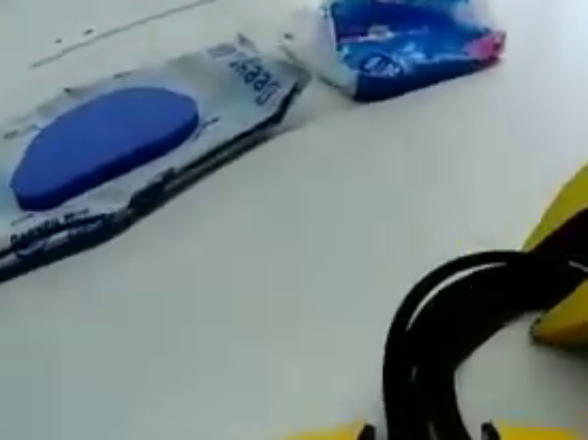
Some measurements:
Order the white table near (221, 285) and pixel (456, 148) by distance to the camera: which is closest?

the white table near (221, 285)

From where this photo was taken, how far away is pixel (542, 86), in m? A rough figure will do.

roughly 0.26m

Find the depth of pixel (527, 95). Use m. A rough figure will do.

roughly 0.25m

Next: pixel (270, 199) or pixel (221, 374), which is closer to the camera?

pixel (221, 374)

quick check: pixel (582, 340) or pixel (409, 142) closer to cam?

pixel (582, 340)

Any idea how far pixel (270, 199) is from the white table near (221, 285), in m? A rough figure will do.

roughly 0.05m

